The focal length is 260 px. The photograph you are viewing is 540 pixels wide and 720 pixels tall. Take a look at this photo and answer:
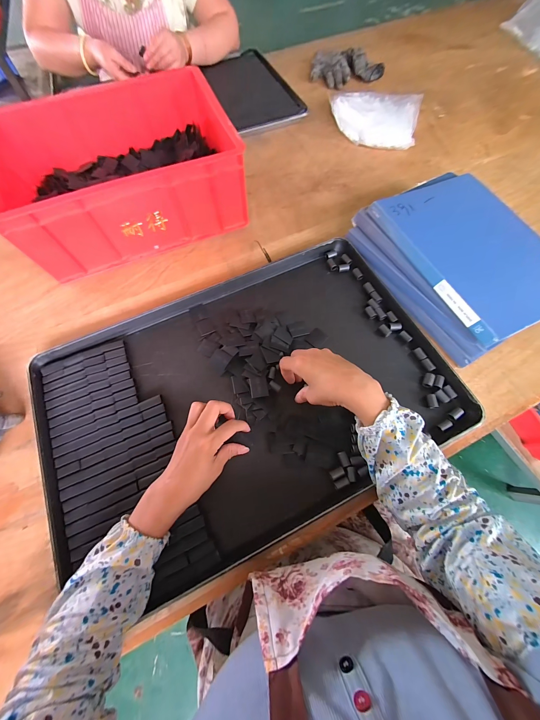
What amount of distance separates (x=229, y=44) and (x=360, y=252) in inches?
31.77

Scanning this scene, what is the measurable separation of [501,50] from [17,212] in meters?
1.348

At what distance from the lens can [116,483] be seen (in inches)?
13.92

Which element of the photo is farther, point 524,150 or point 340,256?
point 524,150

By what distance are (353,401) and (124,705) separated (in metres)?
1.176

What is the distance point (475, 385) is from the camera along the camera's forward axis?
0.416m

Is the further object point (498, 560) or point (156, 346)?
point (156, 346)

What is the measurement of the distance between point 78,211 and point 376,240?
1.620 feet

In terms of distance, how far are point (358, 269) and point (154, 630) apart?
1.974 ft

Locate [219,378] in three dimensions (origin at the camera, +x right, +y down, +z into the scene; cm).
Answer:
(-8.1, 3.0, 42.0)

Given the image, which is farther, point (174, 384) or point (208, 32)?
point (208, 32)

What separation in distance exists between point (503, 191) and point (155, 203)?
72.4 centimetres

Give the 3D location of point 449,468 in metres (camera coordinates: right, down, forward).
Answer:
(0.210, 0.127, 0.307)

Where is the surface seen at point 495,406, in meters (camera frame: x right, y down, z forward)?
(0.345, 0.071, 0.402)

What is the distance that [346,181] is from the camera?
1.976 feet

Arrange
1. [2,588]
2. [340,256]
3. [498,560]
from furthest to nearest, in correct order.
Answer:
1. [340,256]
2. [2,588]
3. [498,560]

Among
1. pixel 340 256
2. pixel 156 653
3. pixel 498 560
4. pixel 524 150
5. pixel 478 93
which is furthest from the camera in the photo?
pixel 156 653

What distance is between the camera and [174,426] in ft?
1.266

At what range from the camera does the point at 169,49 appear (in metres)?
0.647

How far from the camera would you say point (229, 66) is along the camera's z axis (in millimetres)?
763

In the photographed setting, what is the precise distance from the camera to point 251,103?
0.689m

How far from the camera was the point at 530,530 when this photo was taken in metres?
0.941

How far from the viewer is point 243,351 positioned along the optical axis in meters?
0.421
